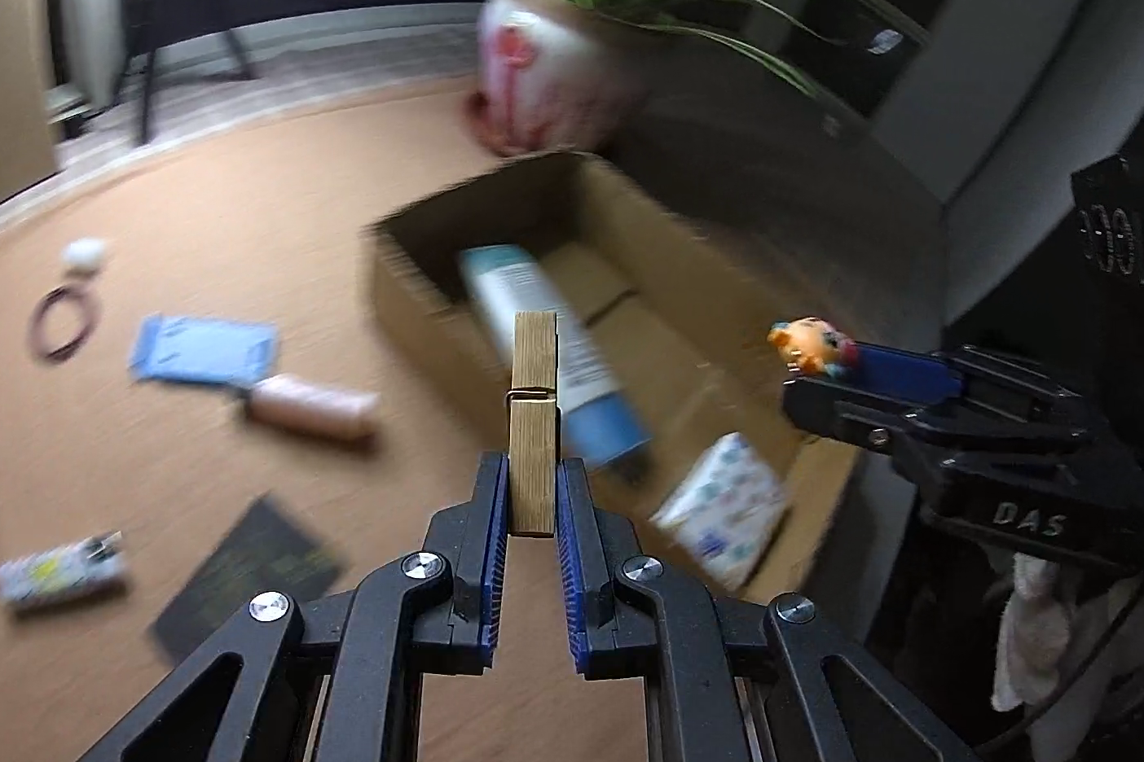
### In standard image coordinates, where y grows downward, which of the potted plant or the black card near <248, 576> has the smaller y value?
the potted plant

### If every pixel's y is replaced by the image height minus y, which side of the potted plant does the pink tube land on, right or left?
left

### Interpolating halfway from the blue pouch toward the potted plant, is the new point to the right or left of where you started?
right

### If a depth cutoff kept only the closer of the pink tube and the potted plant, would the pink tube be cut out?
no

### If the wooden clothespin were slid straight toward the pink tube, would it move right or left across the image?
left

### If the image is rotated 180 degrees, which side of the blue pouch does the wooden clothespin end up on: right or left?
left

